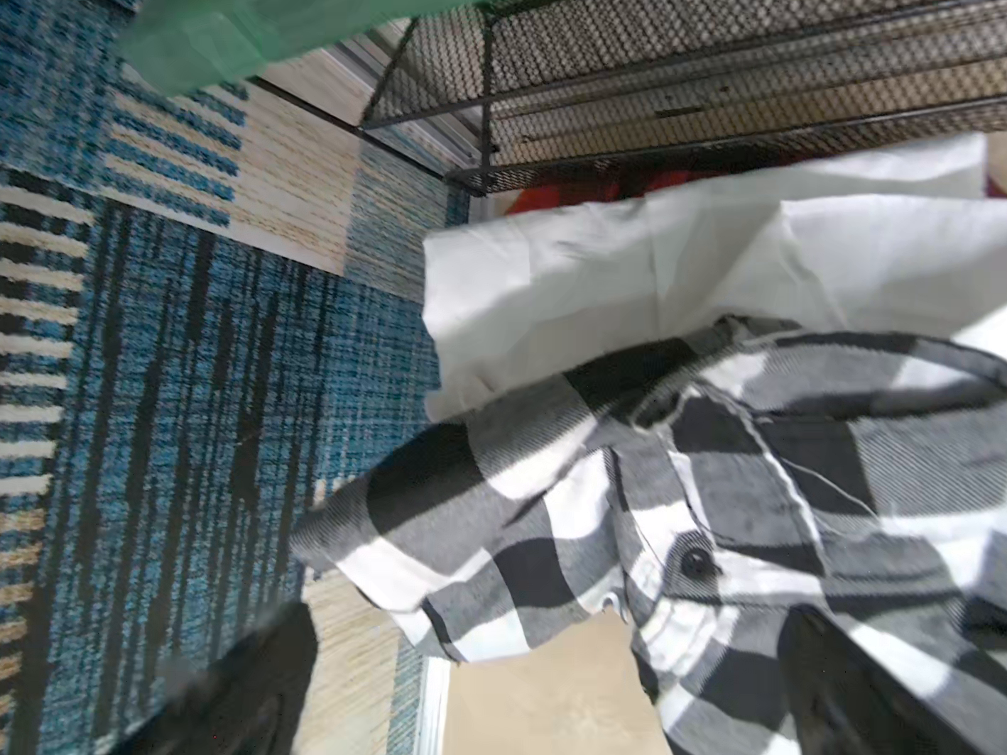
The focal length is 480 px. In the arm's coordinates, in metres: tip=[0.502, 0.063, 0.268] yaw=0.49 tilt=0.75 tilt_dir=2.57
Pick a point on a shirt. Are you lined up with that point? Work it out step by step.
Shirt: pixel (851, 532)
Spot straight below the gripper: (678, 529)
Gap right in the picture ≈ 0.063 m
Gap up in the picture ≈ 0.006 m
Picture right, in the arm's axes = (cos(yaw), sin(yaw)) = (cos(0.49), sin(0.49)) = (0.882, 0.471)
Picture up, in the arm's axes = (-sin(yaw), cos(yaw)) = (-0.471, 0.882)
Move = gap right · picture right + gap up · picture up = 0.063 · (0.882, 0.471) + 0.006 · (-0.471, 0.882) = (0.053, 0.035) m
Goal = tip + move = (0.502, 0.063) + (0.053, 0.035) = (0.555, 0.098) m
Distance to move = √(0.053² + 0.035²) = 0.064 m
Lined up (within 0.02 m)? 0.064 ≥ 0.02, so no
